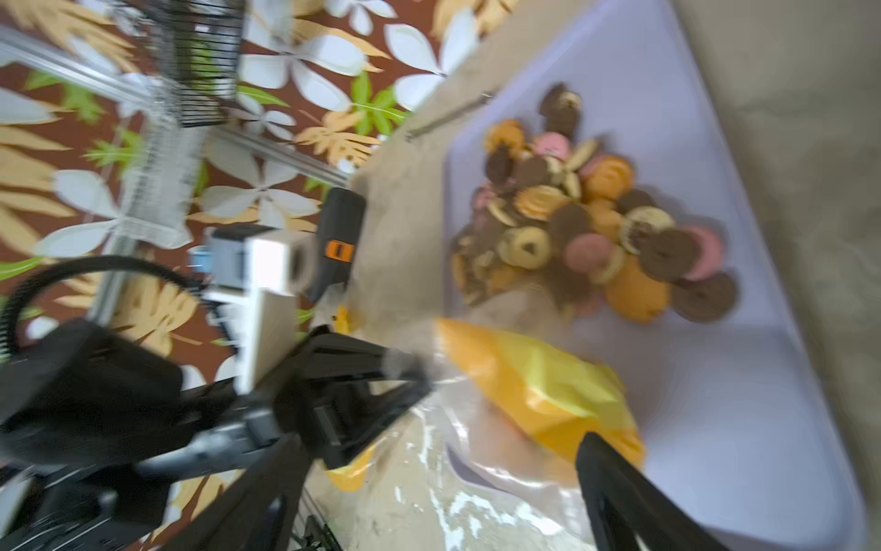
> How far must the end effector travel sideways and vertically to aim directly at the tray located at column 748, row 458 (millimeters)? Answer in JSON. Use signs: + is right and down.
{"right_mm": 156, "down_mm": 59}
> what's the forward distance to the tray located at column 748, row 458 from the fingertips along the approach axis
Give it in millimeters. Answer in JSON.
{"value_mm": 40}
